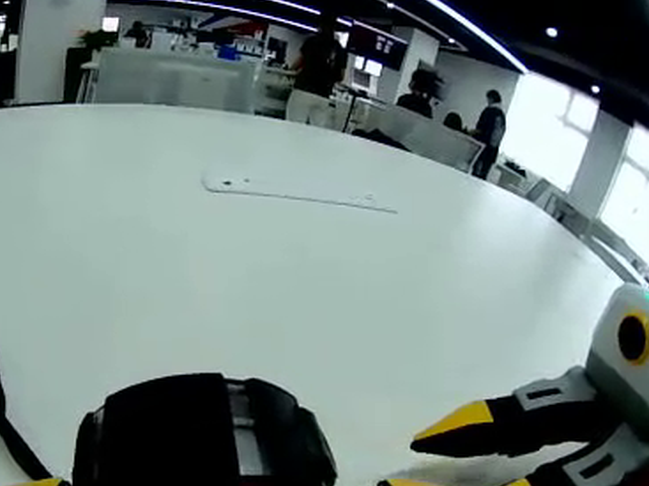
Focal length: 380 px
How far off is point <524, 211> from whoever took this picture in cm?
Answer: 129.2 cm
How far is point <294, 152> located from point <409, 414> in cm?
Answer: 58.7 cm
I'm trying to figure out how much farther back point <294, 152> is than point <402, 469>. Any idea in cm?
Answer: 54.0 cm
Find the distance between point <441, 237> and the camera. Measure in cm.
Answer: 56.4 cm
